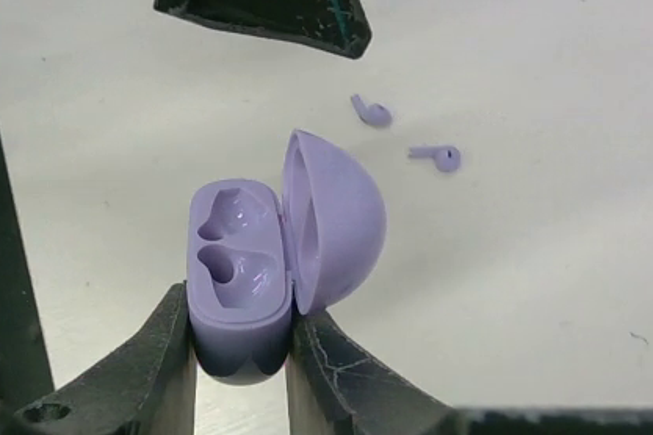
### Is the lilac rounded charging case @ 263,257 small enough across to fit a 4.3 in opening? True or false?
true

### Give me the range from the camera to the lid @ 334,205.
approx. 4 in

